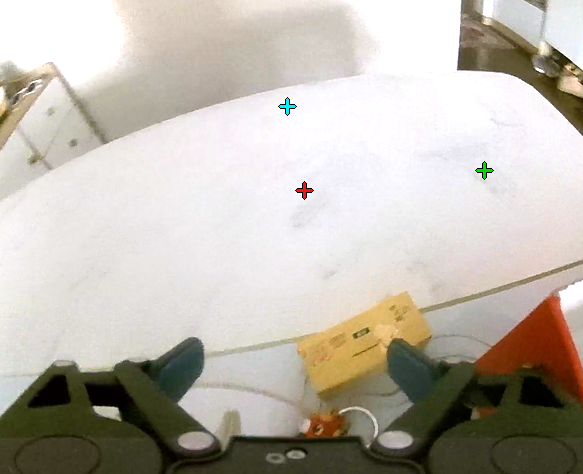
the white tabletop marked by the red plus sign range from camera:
27.0 cm
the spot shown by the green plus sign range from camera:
25.4 cm
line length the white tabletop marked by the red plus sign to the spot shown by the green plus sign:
15.5 cm
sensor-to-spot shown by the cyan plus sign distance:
34.2 cm
